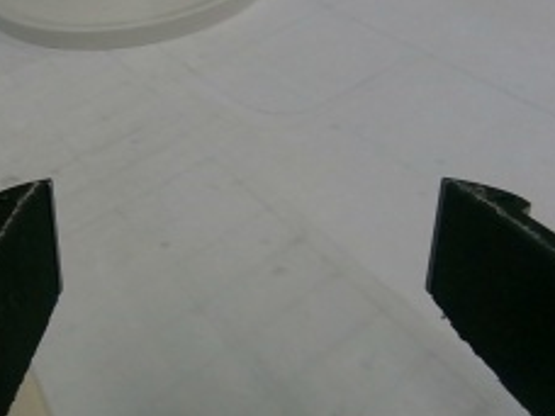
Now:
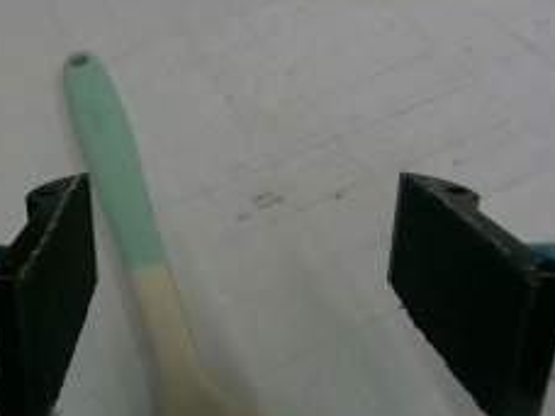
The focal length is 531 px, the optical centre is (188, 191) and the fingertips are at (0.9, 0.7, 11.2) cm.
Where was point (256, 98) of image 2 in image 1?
[12, 122]
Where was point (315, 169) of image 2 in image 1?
[44, 159]
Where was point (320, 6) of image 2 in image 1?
[64, 60]
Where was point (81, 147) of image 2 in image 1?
out of view
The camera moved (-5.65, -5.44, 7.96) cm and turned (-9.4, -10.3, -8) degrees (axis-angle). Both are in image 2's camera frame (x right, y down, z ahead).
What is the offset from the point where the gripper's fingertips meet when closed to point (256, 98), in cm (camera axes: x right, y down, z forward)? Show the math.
In image 1: (12, 122)
Lens distortion: small
Without the rotation = (12, 122) rotated by (9.4, 10.3, 8) degrees = (125, 18)
Parallax in x = 125 - 256 = -131 px
Pixels from centre = 125 - 188 = -63 px
Depth = (focal length * move right - pixels from centre * move ahead) / parallax = (531 * (-5.65) - (-63) * 7.96) / (-131) = (-3000.15 - (-501.48)) / (-131) = -2498.67 / (-131) = 19.1 cm
Right of the camera = (x - centre x) * depth / focal length = (256 - 188) * 19.1 / 531 = 2.4 cm
Down from the camera = (y - centre y) * depth / focal length = (98 - 191) * 19.1 / 531 = -3.3 cm
Offset = (right, down, depth) - fingertips = (2.4, -3.3, 19.1) - (0.9, 0.7, 11.2) = (1.5, -4.0, 7.9) cm
Would the fingertips close on that exact spot? no
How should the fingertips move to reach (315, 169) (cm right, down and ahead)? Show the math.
In image 1: (44, 159)
Lens distortion: small
Without the rotation = (44, 159) rotated by (9.4, 10.3, 8) degrees = (152, 59)
Parallax in x = 152 - 315 = -163 px
Pixels from centre = 152 - 188 = -36 px
Depth = (focal length * move right - pixels from centre * move ahead) / parallax = (531 * (-5.65) - (-36) * 7.96) / (-163) = (-3000.15 - (-286.56)) / (-163) = -2713.59 / (-163) = 16.6 cm
Right of the camera = (x - centre x) * depth / focal length = (315 - 188) * 16.6 / 531 = 4.0 cm
Down from the camera = (y - centre y) * depth / focal length = (169 - 191) * 16.6 / 531 = -0.7 cm
Offset = (right, down, depth) - fingertips = (4.0, -0.7, 16.6) - (0.9, 0.7, 11.2) = (3.1, -1.4, 5.4) cm
Would the fingertips close on that exact spot? no
